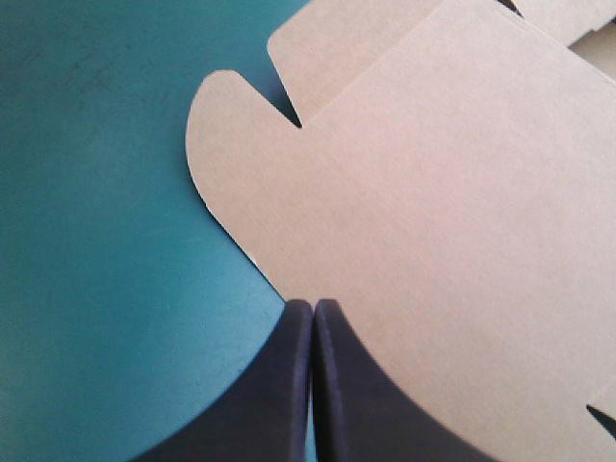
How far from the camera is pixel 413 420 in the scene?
70 mm

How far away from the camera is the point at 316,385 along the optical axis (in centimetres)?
9.6

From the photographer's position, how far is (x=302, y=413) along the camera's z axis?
73 mm

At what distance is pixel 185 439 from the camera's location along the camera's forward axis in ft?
0.208

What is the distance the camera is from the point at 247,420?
2.72 inches

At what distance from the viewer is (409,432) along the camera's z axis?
66mm

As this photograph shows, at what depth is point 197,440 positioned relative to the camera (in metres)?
0.063

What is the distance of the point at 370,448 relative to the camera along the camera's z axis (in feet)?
0.203

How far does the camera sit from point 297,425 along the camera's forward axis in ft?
0.223
